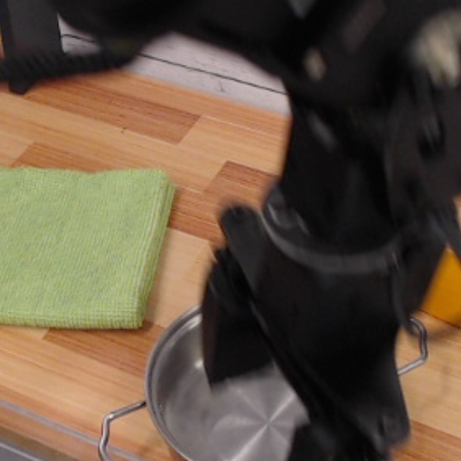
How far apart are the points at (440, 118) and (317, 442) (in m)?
0.110
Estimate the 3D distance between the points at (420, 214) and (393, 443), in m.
0.066
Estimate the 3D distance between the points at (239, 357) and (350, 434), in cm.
7.6
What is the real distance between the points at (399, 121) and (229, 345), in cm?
14.8
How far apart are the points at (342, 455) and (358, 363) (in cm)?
2.8
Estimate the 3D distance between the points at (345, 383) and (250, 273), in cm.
4.8
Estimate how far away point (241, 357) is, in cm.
35.7
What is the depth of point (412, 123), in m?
0.221
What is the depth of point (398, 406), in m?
0.284
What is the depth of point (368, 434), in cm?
27.8
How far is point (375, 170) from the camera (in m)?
0.242
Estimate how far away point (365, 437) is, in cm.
29.3
